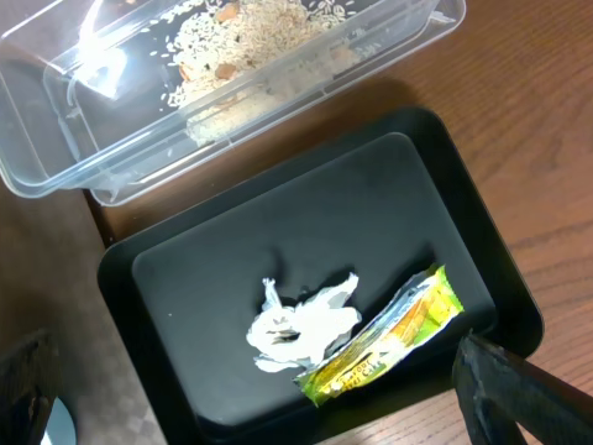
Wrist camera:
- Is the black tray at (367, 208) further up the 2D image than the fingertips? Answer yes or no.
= Yes.
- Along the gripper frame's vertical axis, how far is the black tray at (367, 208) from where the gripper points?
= Down: 48 millimeters.
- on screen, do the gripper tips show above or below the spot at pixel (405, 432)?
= Above.
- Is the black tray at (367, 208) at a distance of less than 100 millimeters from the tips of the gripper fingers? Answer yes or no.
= No.
